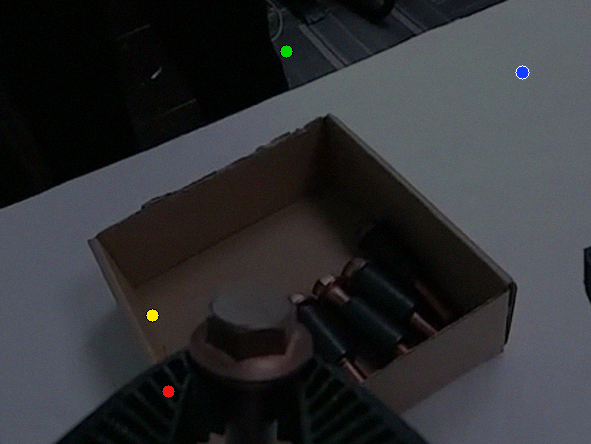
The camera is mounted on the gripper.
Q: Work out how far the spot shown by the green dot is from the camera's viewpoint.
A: 1.671 meters.
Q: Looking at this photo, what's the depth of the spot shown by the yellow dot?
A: 0.369 meters.
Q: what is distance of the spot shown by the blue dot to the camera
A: 0.460 meters.
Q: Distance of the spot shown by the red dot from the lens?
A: 0.113 meters.
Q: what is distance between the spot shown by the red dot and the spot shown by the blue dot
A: 0.413 meters.
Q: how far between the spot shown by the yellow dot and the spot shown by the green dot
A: 1.392 meters.
